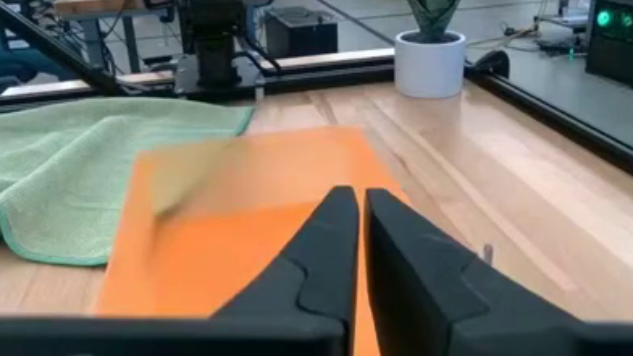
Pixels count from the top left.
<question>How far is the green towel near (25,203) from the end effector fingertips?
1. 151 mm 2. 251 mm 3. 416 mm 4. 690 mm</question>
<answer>3</answer>
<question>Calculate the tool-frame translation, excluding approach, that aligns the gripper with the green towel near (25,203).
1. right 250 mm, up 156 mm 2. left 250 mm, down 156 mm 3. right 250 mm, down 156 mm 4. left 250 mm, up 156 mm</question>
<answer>2</answer>
